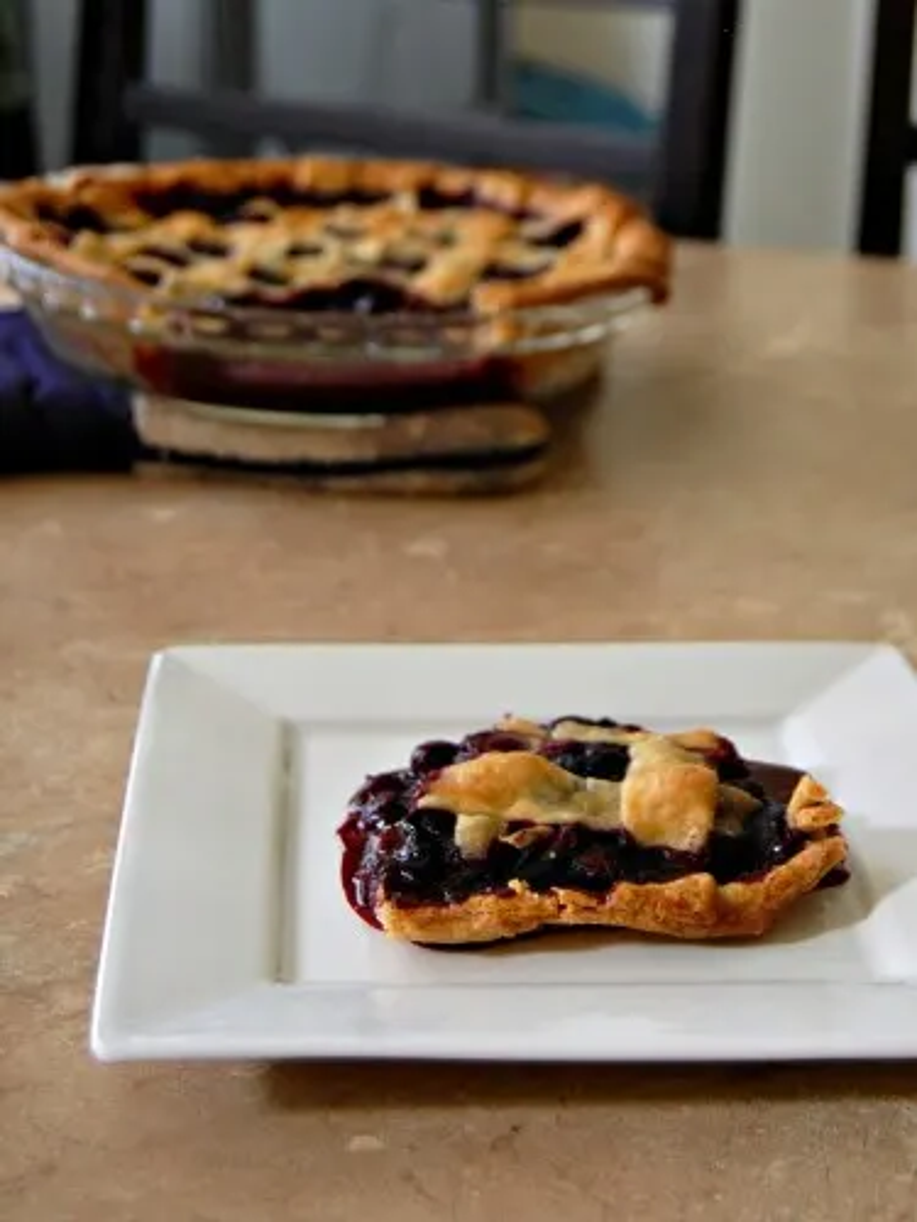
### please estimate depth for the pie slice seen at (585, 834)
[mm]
662 mm

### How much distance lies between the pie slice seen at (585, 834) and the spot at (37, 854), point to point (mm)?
139 mm

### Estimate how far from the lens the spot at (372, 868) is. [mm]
668 mm

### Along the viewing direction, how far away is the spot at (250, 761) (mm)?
726 mm

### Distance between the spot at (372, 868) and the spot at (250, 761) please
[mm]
69 mm

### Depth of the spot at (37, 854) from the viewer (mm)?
715 mm

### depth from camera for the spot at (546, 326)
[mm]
952 mm

